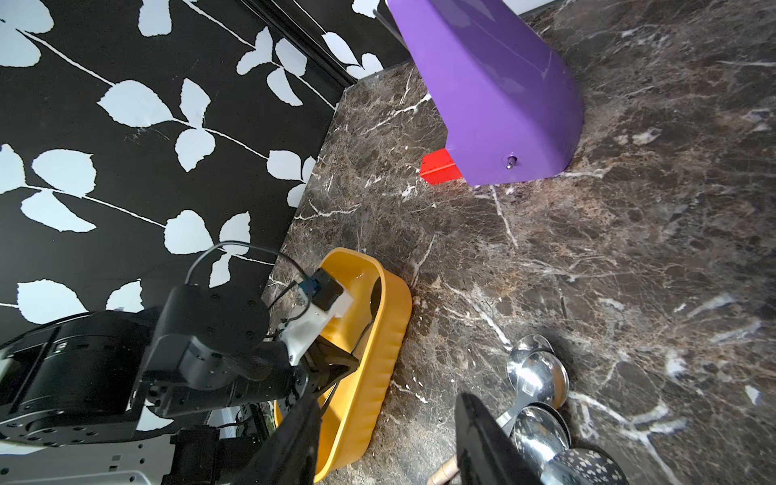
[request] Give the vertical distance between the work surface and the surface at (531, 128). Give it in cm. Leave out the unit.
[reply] 6.5
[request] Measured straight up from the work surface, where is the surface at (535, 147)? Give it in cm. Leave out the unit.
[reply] 4.8
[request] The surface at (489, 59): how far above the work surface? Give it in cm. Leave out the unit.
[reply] 12.6
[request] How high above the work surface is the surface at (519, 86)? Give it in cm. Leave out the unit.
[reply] 9.3
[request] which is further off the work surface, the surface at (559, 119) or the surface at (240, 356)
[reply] surface at (240, 356)
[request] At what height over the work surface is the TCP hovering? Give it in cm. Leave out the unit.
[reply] 18.8
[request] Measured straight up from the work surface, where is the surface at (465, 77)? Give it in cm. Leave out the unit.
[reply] 13.3
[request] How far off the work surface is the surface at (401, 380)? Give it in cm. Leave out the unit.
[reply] 0.0
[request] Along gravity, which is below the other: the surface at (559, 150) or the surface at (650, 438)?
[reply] surface at (650, 438)
